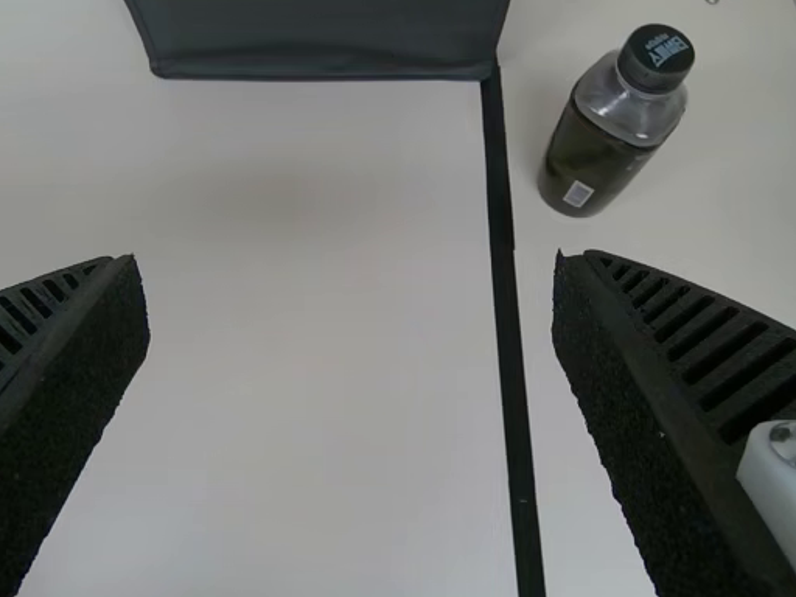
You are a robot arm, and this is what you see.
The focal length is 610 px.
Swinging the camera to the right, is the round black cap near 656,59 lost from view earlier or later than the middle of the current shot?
later
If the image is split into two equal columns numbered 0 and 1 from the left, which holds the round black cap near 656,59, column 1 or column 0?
column 1
